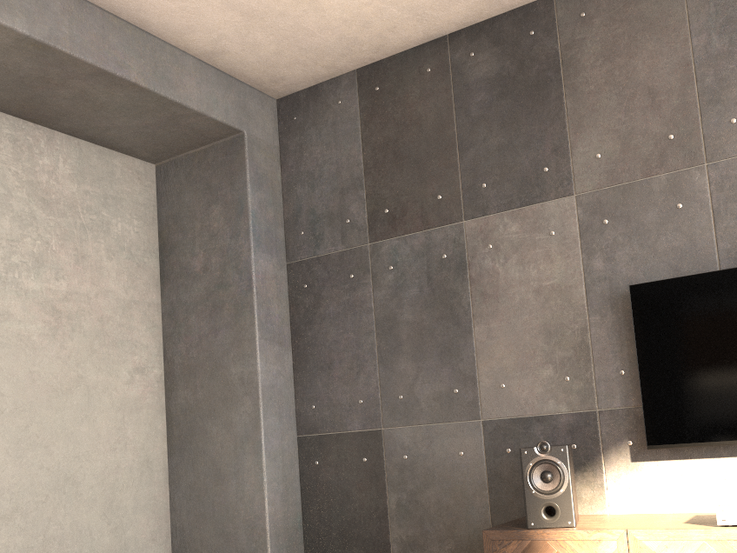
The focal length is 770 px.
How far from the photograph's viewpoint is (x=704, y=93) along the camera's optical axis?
3.41 metres

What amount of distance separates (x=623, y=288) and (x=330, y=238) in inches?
66.8

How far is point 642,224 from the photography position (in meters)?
3.47

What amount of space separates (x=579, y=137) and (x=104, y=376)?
2790mm

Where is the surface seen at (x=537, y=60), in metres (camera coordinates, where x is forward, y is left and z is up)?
(3.88, -0.83, 1.05)

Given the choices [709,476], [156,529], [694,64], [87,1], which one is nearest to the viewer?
[709,476]

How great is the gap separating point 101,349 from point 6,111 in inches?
51.3

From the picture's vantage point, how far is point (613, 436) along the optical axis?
339cm

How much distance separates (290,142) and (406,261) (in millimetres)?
1124

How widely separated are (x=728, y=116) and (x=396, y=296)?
1.79m

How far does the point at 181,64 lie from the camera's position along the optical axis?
4.15 metres

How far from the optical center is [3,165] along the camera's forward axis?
4000mm

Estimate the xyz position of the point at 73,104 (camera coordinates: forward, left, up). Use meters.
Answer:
(4.03, 1.49, 0.86)

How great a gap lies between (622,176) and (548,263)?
0.51 metres

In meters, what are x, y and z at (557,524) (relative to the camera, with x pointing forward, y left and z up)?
(3.00, -0.76, -1.00)

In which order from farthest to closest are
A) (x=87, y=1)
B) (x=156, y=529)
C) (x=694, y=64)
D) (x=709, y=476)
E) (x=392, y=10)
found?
(x=156, y=529) > (x=392, y=10) > (x=87, y=1) > (x=694, y=64) > (x=709, y=476)

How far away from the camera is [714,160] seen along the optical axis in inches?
132

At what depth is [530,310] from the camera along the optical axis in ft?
12.1

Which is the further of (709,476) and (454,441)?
(454,441)

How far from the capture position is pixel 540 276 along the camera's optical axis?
12.1ft

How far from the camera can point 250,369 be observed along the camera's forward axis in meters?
4.23

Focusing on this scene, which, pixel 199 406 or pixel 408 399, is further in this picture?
pixel 199 406

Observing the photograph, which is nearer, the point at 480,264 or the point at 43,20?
the point at 43,20
